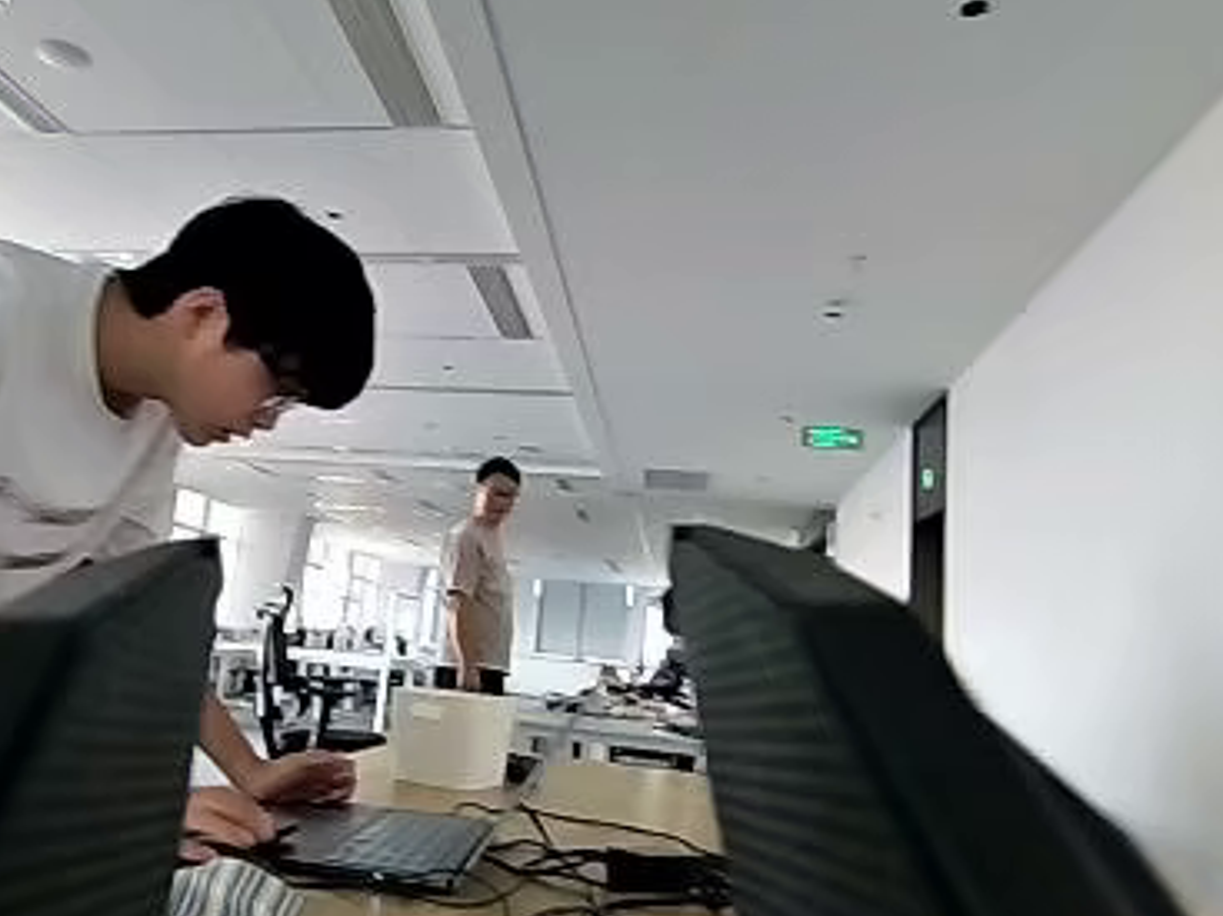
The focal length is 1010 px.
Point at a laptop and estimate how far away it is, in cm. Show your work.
Pixel: (354, 847)
Edges: (282, 839), (478, 856)
Apparent size = √((478 - 282)² + (856 - 839)²) = 197 px
Real size ≈ 16.5 cm
Distance from the camera = focal length × real size / apparent size = 1010 × 16.5 / 197 = 84.6 cm
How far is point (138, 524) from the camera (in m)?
0.982
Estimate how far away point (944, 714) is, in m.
0.065
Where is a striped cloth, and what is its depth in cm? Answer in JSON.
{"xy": [231, 914], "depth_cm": 63.2}
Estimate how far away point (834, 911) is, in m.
0.068
